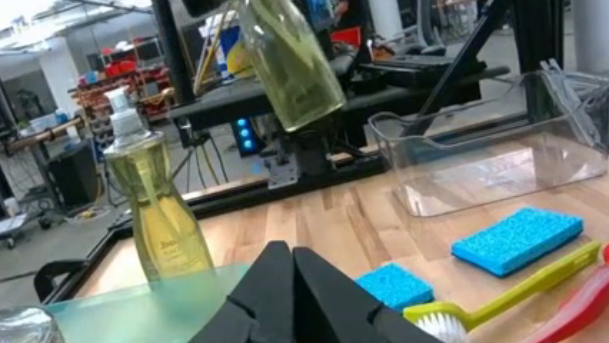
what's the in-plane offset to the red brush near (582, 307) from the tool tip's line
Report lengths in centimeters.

Right by 21.7 centimetres; down by 13.4 centimetres

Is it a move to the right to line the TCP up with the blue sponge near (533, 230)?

Yes

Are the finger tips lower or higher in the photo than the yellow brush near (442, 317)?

Higher

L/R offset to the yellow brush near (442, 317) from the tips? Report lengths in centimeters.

Right by 12.0 centimetres

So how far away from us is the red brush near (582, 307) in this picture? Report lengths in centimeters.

31.8 centimetres

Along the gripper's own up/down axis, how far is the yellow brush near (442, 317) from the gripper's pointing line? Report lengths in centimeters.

Down by 14.1 centimetres

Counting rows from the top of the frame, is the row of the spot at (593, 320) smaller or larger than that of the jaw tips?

Larger

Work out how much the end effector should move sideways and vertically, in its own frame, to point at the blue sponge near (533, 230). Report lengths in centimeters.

Right by 25.2 centimetres; down by 13.3 centimetres

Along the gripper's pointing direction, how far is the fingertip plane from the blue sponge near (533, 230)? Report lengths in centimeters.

29.7 centimetres

